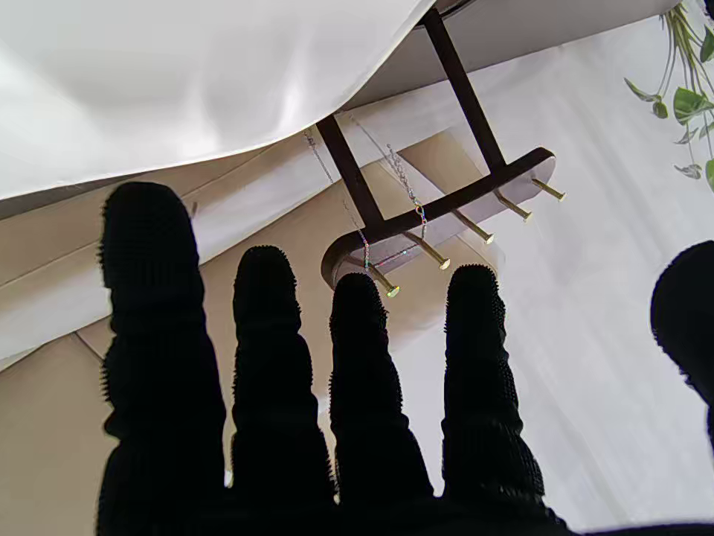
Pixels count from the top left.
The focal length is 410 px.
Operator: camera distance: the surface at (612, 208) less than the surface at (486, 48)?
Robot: no
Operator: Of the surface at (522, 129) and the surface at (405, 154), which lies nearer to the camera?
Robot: the surface at (405, 154)
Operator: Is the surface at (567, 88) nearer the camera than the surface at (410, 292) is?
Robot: no
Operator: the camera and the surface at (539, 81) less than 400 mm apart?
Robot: no
